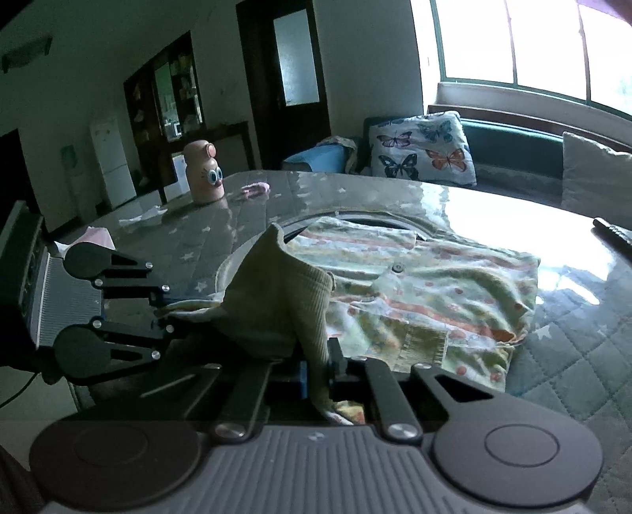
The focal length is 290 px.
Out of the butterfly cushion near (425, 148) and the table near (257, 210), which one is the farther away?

the butterfly cushion

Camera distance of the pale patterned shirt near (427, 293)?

~11.6 inches

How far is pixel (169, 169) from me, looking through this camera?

~157.9 inches

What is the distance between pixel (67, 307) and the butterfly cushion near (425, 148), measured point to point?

~68.7 inches

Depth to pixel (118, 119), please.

~138.6 inches

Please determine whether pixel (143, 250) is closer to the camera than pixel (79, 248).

no

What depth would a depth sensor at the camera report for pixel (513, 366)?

~7.9 inches

